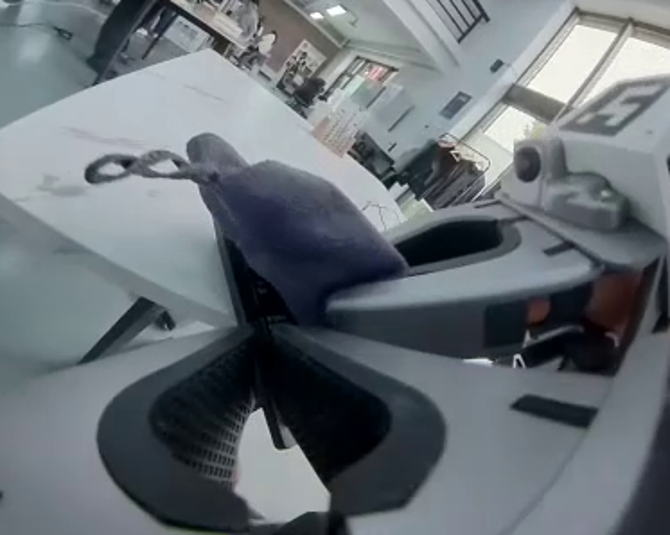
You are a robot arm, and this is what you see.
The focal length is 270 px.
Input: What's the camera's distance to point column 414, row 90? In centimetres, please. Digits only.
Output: 406.6
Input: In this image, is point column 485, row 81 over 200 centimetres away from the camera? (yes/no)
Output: Yes.
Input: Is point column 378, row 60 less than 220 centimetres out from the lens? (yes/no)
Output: No.
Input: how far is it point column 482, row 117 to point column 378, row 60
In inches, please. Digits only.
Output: 101.8
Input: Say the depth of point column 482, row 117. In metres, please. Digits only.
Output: 3.390
